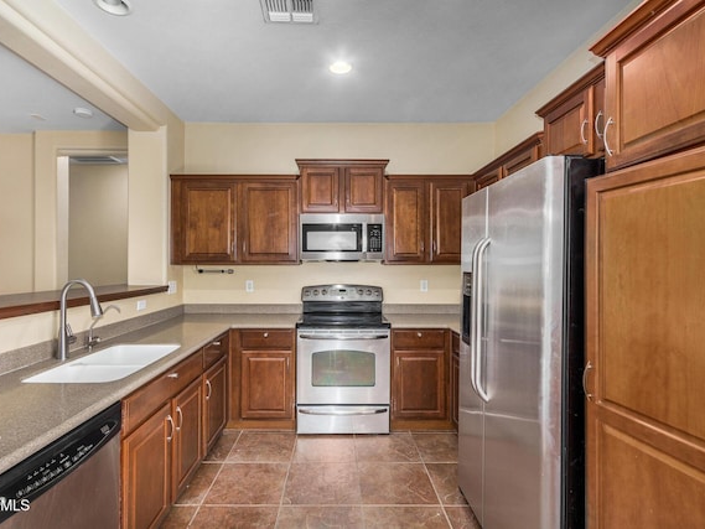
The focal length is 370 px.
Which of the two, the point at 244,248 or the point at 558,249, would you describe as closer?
the point at 558,249

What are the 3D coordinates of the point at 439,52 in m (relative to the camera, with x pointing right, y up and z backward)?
(0.55, 1.36, -2.40)

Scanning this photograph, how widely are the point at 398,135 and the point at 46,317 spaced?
316 centimetres

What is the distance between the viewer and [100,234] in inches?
202

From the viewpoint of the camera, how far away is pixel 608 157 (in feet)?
4.34

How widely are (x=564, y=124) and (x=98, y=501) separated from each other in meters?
2.55

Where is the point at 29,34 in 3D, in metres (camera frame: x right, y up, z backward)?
(-1.58, 1.13, -1.75)

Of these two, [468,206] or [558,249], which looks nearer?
[558,249]

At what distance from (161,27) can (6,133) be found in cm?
286

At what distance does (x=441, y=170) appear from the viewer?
12.2 ft

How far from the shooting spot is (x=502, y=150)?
3525 mm

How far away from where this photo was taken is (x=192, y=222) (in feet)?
10.6

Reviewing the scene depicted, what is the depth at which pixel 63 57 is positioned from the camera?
197cm

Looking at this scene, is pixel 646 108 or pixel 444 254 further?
pixel 444 254

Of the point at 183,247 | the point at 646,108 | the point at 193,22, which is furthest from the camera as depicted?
the point at 183,247

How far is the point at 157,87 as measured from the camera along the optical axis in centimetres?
283

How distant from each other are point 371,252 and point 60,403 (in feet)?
7.95

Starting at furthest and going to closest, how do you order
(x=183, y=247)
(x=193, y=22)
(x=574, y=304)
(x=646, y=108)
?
(x=183, y=247) > (x=193, y=22) > (x=574, y=304) > (x=646, y=108)

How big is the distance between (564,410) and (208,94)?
3.15 metres

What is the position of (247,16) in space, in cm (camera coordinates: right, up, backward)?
(-58, 136, -201)

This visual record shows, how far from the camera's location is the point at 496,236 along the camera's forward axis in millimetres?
1770

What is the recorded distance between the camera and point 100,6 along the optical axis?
190 centimetres

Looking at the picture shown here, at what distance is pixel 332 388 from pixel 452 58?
8.52 feet
